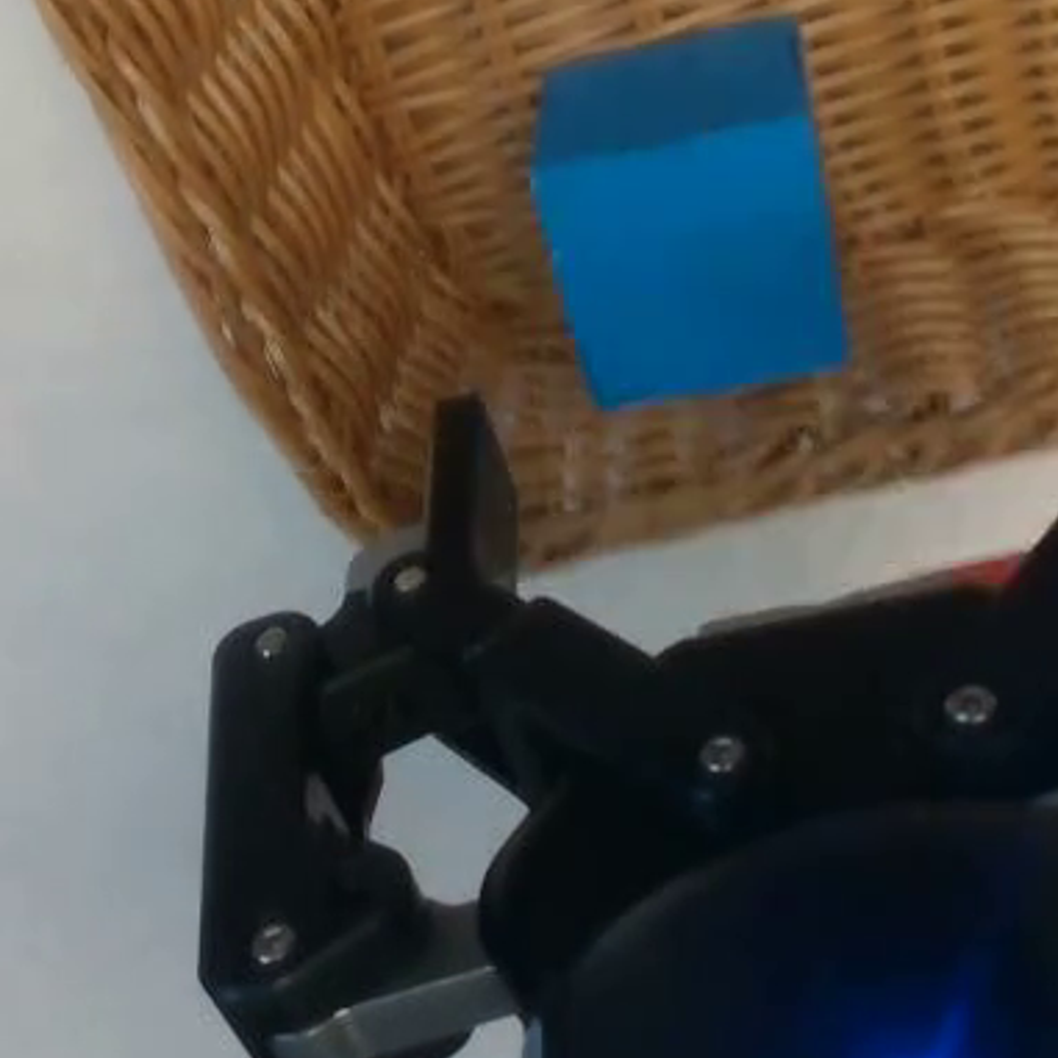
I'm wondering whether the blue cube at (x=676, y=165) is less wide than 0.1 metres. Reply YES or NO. YES
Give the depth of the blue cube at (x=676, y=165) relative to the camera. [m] about 0.289 metres
